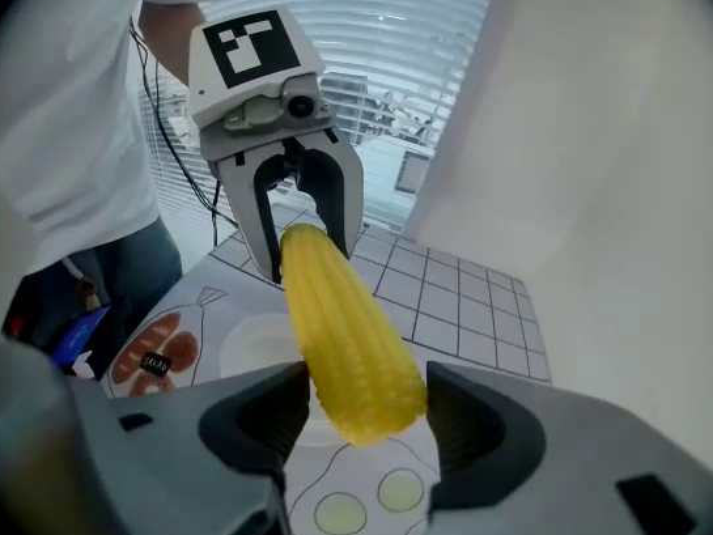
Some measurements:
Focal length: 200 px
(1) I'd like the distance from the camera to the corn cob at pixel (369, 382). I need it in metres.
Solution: Close to 0.071 m.
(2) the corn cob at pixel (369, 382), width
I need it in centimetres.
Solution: 4.5 cm, roughly.
